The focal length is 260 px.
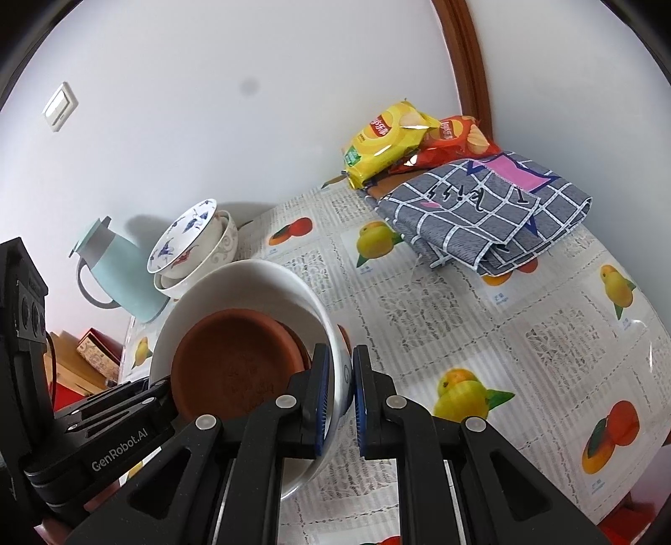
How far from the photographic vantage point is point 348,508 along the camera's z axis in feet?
0.553

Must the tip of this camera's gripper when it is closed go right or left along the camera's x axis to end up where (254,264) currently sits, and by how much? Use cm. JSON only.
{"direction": "left", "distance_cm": 4.6}

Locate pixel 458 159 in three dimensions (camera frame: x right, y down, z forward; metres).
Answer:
(0.180, -0.194, 0.333)

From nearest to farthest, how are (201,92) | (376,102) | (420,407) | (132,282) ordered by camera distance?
(420,407) < (201,92) < (132,282) < (376,102)

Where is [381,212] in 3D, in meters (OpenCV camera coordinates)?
(0.060, -0.109, 0.371)

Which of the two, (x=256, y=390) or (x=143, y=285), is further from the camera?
(x=143, y=285)

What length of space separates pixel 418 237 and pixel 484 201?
0.110 meters

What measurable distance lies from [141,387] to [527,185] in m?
0.468

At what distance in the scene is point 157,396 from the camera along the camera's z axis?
0.320 ft

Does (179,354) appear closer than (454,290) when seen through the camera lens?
Yes

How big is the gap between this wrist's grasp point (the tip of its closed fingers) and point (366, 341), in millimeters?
144

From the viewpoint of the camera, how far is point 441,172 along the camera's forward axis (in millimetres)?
322

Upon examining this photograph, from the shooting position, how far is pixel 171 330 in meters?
0.131

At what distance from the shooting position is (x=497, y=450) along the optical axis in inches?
2.02

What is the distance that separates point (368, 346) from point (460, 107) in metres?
0.595

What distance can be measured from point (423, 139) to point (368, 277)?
9.81 inches

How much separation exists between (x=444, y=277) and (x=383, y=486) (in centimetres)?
22.7

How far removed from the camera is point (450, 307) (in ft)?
0.842

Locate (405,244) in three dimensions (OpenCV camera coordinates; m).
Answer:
(0.086, -0.056, 0.336)

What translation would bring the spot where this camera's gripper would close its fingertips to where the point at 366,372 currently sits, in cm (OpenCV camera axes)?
(0.8, -0.4, -3.6)

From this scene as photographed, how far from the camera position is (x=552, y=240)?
24.0 centimetres

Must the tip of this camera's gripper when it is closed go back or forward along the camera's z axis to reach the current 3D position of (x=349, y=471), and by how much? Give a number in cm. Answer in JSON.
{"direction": "forward", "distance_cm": 6.4}

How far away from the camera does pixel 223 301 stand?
0.142 metres

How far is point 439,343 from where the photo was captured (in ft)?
0.790

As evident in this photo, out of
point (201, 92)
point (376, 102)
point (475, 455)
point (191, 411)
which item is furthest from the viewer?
point (376, 102)

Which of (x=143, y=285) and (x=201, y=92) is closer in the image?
(x=201, y=92)
